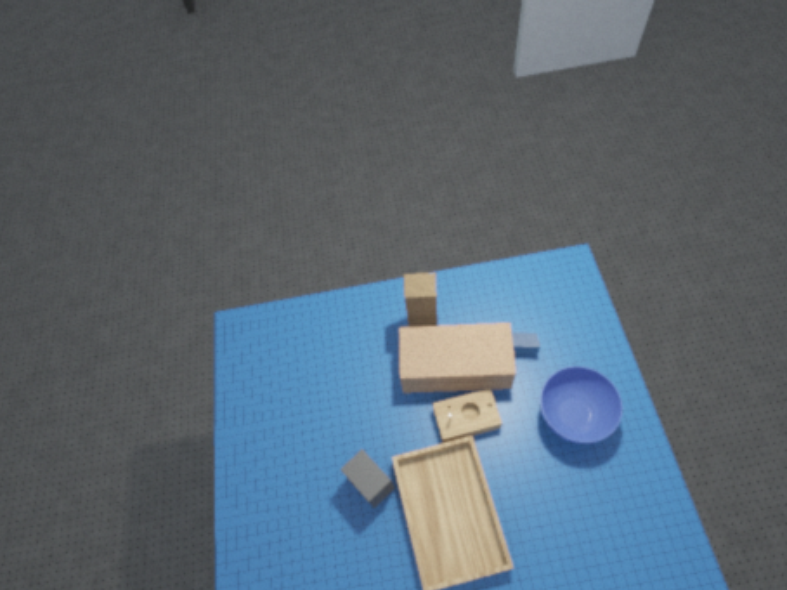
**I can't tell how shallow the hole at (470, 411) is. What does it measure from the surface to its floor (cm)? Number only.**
2.1

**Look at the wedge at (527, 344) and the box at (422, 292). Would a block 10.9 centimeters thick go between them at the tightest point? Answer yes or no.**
yes

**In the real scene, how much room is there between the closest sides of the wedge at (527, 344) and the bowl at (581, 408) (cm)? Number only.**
7.0

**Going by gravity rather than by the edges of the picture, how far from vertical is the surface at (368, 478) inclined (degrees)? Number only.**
90

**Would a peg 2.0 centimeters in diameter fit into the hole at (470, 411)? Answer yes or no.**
yes

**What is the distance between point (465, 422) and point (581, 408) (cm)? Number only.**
24.3

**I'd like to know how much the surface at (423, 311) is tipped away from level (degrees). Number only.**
90

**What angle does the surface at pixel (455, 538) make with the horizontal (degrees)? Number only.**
0

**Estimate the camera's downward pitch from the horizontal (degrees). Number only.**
59

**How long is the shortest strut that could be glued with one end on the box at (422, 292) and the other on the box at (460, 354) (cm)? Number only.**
1.8

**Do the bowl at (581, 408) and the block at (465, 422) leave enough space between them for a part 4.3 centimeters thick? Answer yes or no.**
yes

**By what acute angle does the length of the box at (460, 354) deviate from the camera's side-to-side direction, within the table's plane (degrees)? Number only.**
0

